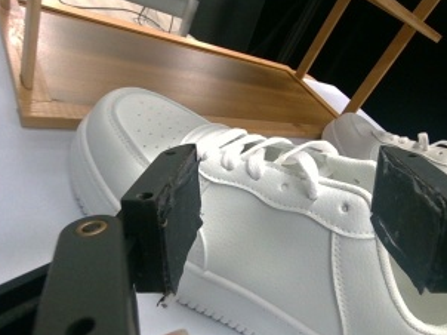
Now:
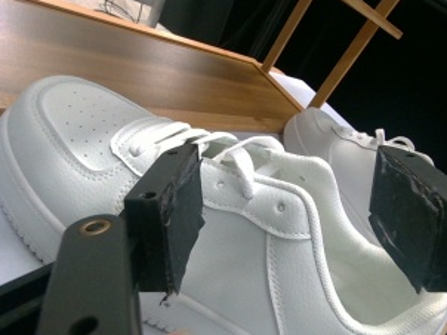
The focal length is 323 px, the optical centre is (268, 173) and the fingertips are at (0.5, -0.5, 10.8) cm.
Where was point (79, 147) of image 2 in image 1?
[151, 152]
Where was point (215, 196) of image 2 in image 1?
[280, 197]
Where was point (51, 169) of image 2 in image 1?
[127, 173]
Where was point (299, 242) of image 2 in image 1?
[364, 241]
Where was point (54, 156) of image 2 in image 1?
[129, 160]
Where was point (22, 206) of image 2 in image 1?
[102, 206]
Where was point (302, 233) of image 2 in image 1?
[366, 233]
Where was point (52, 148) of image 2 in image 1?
[128, 154]
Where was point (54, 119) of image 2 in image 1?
[127, 127]
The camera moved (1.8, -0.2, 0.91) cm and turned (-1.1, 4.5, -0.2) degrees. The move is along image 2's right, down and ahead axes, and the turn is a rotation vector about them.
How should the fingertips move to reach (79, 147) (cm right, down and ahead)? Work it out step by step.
Match in image 1: (151, 152)
Lens distortion: small
With the camera's turn undone = (151, 152) rotated by (1.1, -4.5, 0.2) degrees = (121, 145)
Shift in x = 121 - 79 = 42 px
Pixels from centre = 121 - 268 = -147 px
Depth = (focal length * move right - pixels from centre * move ahead) / shift = (323 * 1.8 - (-147) * 0.91) / 42 = (581.4 - (-133.77)) / 42 = 715.17 / 42 = 17.0 cm
Right of the camera ≈ -10.1 cm
Down from the camera ≈ -1.4 cm
From the fingertips = (right, down, depth) - fingertips = (-10.1, -1.4, 17.0) - (0.5, -0.5, 10.8) = (-10.6, -0.9, 6.2) cm
Between the fingers? no
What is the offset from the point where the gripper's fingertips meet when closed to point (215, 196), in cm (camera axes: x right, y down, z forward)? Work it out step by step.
Match in image 1: (280, 197)
Lens distortion: small
With the camera's turn undone = (280, 197) rotated by (1.1, -4.5, 0.2) degrees = (255, 191)
Shift in x = 255 - 215 = 40 px
Pixels from centre = 255 - 268 = -13 px
Depth = (focal length * move right - pixels from centre * move ahead) / shift = (323 * 1.8 - (-13) * 0.91) / 40 = (581.4 - (-11.83)) / 40 = 593.23 / 40 = 14.8 cm
Right of the camera = (x - centre x) * depth / focal length = (215 - 268) * 14.8 / 323 = -2.4 cm
Down from the camera = (y - centre y) * depth / focal length = (196 - 173) * 14.8 / 323 = 1.1 cm
From the fingertips = (right, down, depth) - fingertips = (-2.4, 1.1, 14.8) - (0.5, -0.5, 10.8) = (-2.9, 1.6, 4.0) cm
Between the fingers? no
